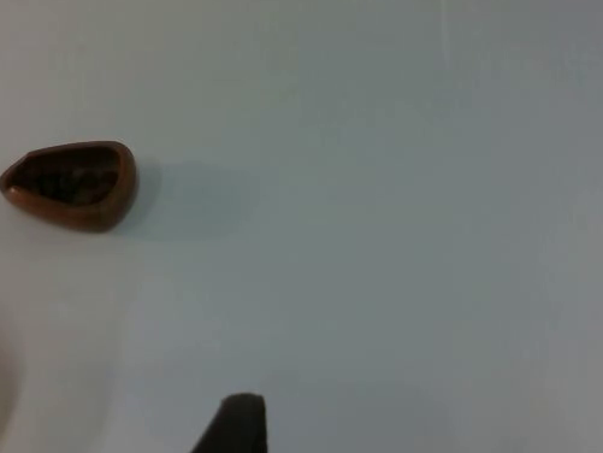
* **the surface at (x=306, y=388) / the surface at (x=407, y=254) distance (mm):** 122
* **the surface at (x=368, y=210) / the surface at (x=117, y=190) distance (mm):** 177
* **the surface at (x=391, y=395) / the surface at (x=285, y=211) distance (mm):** 160
